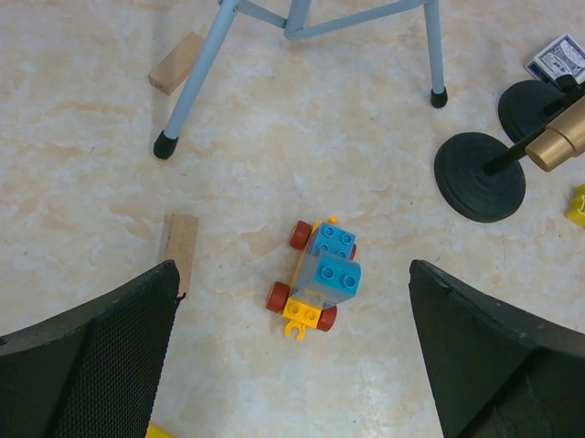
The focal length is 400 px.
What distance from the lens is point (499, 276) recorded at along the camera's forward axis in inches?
16.95

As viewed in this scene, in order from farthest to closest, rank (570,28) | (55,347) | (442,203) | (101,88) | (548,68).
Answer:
(570,28) > (548,68) > (442,203) > (101,88) > (55,347)

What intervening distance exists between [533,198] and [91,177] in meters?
0.494

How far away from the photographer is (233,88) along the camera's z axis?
436mm

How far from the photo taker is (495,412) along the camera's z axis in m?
0.085

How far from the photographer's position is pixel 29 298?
32.9 cm

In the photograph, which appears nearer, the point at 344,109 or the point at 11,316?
the point at 11,316

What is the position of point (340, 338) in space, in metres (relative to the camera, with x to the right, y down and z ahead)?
(0.045, 0.114, 0.373)

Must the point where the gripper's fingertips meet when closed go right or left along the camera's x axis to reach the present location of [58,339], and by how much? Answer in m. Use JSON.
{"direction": "left", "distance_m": 0.045}

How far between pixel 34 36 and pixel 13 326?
29.3 centimetres

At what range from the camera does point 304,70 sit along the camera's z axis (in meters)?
0.464

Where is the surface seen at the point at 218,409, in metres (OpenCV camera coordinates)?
(-0.062, 0.161, 0.333)

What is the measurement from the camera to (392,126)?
0.465m

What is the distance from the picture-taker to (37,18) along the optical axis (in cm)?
41.3

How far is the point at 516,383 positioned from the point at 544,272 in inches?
17.36

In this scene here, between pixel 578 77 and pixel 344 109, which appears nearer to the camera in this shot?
pixel 344 109

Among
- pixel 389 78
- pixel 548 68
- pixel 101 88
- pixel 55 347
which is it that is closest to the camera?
pixel 55 347

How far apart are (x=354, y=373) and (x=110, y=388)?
0.309 m

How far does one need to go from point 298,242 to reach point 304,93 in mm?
182

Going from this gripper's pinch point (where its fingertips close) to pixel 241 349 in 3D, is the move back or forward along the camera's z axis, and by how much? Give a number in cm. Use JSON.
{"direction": "forward", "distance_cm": 20.3}

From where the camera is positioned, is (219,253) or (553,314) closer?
(219,253)

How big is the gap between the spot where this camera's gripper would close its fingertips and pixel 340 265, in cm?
13.0

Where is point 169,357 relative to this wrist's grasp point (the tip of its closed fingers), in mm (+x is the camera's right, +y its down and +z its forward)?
(-106, 100, 189)

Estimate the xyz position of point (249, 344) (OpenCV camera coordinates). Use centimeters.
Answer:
(-3.9, 11.3, 35.5)

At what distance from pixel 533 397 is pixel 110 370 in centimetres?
9.0

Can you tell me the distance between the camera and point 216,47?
320 mm

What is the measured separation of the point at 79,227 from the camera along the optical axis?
0.356m
